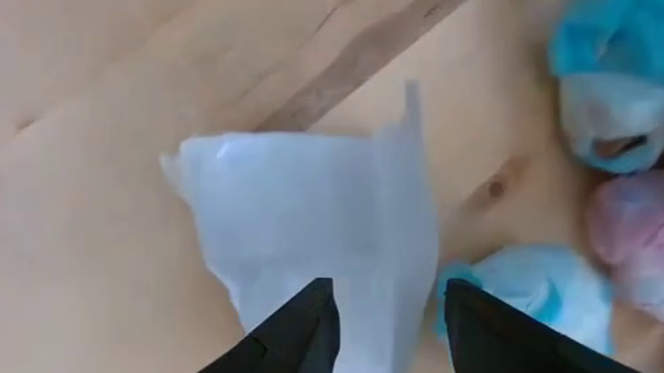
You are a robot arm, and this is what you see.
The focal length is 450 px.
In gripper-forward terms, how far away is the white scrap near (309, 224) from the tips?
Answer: 2.0 cm
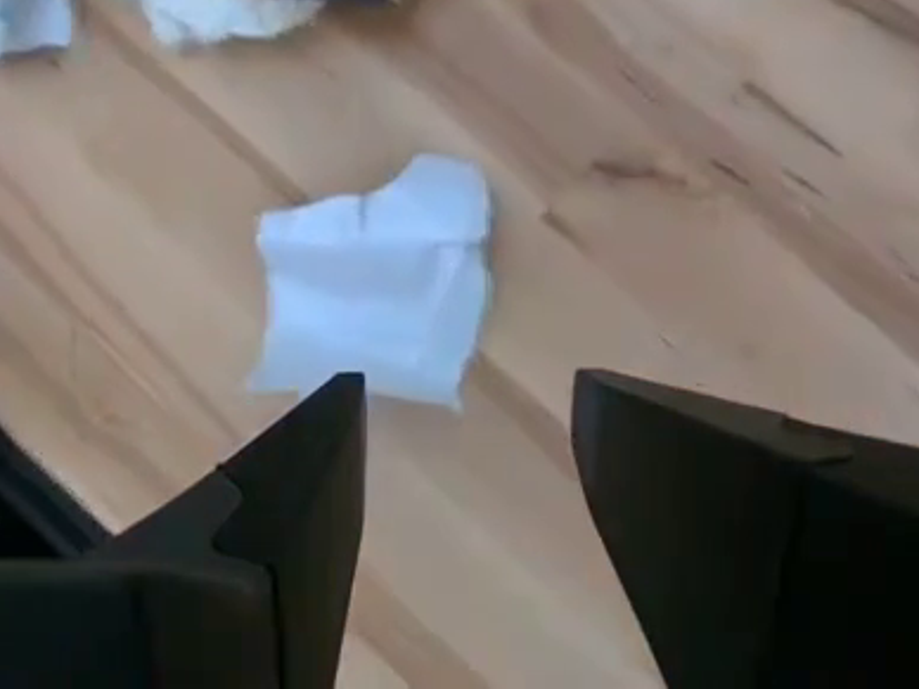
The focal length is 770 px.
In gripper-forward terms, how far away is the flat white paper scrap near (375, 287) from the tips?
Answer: 13.0 cm
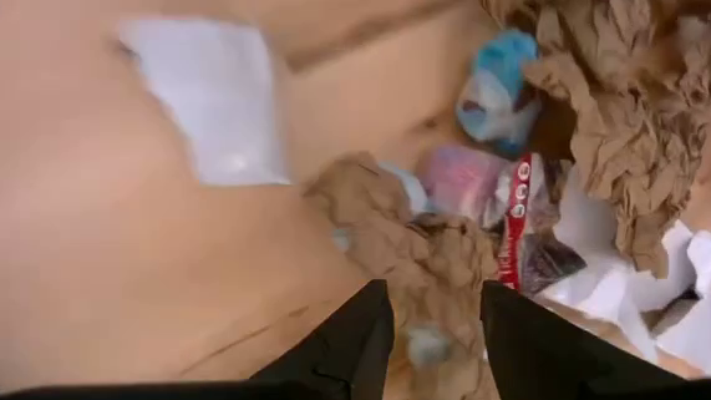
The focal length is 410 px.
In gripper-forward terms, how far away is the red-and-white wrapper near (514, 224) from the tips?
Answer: 6.0 cm
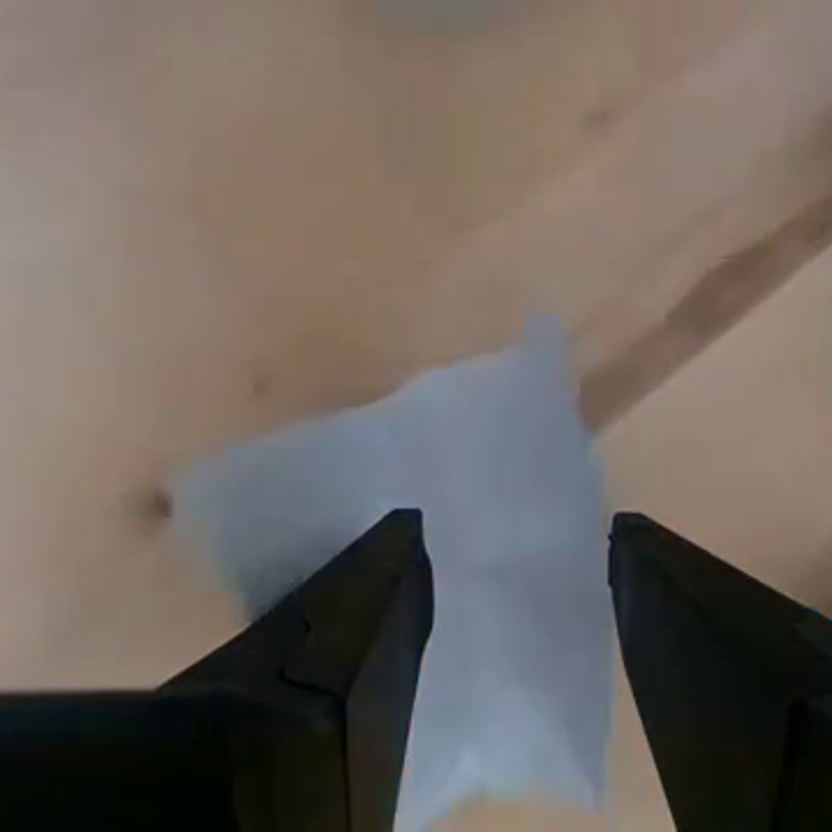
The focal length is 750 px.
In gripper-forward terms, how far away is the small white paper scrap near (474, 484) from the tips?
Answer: 2.5 cm
